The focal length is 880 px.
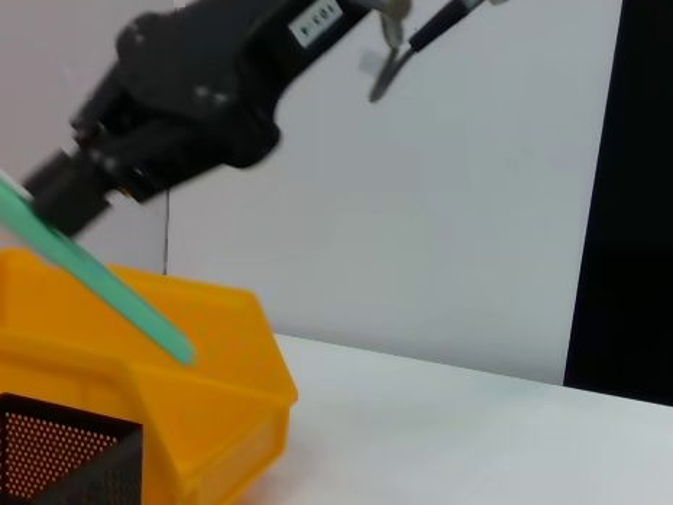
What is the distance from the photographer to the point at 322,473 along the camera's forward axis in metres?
0.572

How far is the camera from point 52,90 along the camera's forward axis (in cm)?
68.5

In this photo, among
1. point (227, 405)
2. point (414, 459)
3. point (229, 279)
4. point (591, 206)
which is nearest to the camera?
point (227, 405)

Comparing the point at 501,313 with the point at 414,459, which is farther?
the point at 501,313

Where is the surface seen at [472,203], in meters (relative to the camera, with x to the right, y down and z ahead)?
(0.123, -0.044, 0.791)

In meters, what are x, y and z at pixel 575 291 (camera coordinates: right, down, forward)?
(0.214, 0.035, 0.785)

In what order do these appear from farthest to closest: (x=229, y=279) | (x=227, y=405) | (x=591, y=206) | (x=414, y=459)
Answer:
(x=229, y=279) → (x=591, y=206) → (x=414, y=459) → (x=227, y=405)

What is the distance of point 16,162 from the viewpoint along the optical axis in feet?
2.161

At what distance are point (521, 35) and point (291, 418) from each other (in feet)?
1.234

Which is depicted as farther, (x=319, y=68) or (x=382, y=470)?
(x=319, y=68)

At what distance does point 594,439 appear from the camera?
25.90 inches

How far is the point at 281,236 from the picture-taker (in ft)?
2.771

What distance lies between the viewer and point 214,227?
86.2 cm

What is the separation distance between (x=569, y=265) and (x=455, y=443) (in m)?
0.230

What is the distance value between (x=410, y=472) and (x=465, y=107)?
0.341 m

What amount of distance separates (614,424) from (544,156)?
235mm

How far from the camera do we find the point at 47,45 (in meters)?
0.672

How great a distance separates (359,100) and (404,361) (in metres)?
0.240

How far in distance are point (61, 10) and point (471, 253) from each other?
397 mm

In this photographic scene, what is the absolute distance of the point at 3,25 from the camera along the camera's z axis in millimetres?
626

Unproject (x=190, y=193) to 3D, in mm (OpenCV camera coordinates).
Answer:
(-142, -58, 861)

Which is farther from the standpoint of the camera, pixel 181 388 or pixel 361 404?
pixel 361 404

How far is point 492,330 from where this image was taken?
31.82 inches
